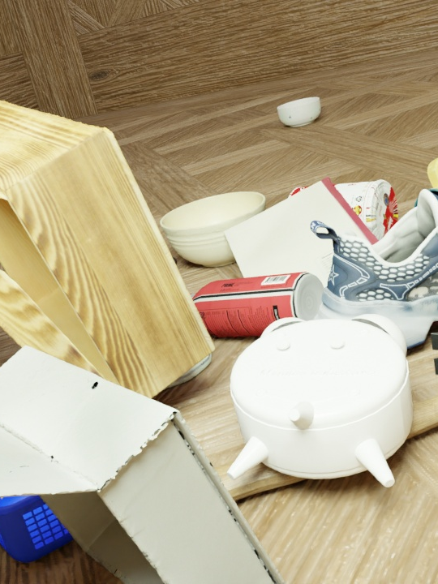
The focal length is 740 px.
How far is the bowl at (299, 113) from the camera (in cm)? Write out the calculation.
Edges: (278, 117), (321, 106)
Actual size: about 10.9 cm
Size in pixels = sqrt((321 - 278)^2 + (117 - 106)^2) = 44 px
Distance from the camera = focal length * actual size / size in pixels = 740 * 10.9 / 44 = 183.3 cm
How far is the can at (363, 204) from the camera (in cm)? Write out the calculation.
Edges: (336, 183), (382, 236)
Actual size: about 9.0 cm
Size in pixels = sqrt((382 - 336)^2 + (236 - 183)^2) = 70 px
Distance from the camera = focal length * actual size / size in pixels = 740 * 9.0 / 70 = 95.1 cm
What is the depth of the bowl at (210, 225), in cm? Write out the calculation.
Edges: (159, 225), (265, 199)
Actual size: about 15.4 cm
Size in pixels = sqrt((265 - 159)^2 + (225 - 199)^2) = 109 px
Distance from the camera = focal length * actual size / size in pixels = 740 * 15.4 / 109 = 104.6 cm
